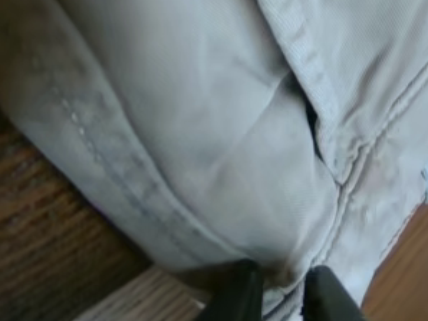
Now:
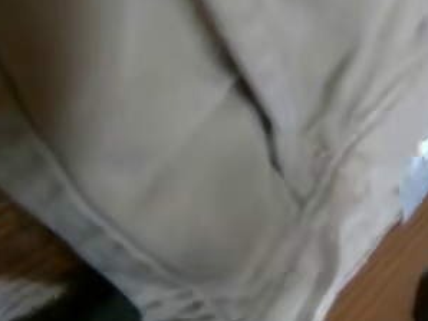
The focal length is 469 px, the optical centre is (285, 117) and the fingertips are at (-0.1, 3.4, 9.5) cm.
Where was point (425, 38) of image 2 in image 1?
out of view
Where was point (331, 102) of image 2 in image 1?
[365, 95]
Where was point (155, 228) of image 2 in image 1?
[224, 214]
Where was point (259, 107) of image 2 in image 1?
[306, 102]
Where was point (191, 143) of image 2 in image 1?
[248, 142]
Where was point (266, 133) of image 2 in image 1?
[310, 125]
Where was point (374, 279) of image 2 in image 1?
[403, 257]
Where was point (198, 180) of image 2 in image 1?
[255, 175]
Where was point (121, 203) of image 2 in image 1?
[200, 195]
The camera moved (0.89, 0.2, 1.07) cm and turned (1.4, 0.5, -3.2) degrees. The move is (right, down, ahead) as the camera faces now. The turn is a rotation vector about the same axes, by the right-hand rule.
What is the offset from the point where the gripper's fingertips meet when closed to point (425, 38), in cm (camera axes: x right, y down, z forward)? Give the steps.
In image 1: out of view, so can't triangulate
Depth by eye ~ 12.2 cm
Right of the camera = (x - centre x) * depth / focal length = (425 - 285) * 12.2 / 469 = 3.6 cm
Down from the camera = (y - centre y) * depth / focal length = (38 - 117) * 12.2 / 469 = -2.1 cm
Offset = (right, down, depth) - fingertips = (3.6, -2.1, 12.2) - (-0.1, 3.4, 9.5) = (3.7, -5.5, 2.7) cm
Between the fingers? no
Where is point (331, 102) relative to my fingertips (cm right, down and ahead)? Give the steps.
In image 1: (365, 95)
Lens distortion: small
Corrected for the turn = (365, 95) rotated by (-1.4, -0.5, 3.2) degrees = (362, 111)
Parallax in x = 362 - 331 = 31 px
Pixels from centre = 362 - 285 = 77 px
Depth = (focal length * move right - pixels from centre * move ahead) / parallax = (469 * 0.89 - 77 * 1.07) / 31 = (417.41 - 82.39) / 31 = 335.02 / 31 = 10.8 cm
Right of the camera = (x - centre x) * depth / focal length = (331 - 285) * 10.8 / 469 = 1.1 cm
Down from the camera = (y - centre y) * depth / focal length = (102 - 117) * 10.8 / 469 = -0.3 cm
Offset = (right, down, depth) - fingertips = (1.1, -0.3, 10.8) - (-0.1, 3.4, 9.5) = (1.2, -3.7, 1.3) cm
Between the fingers? no
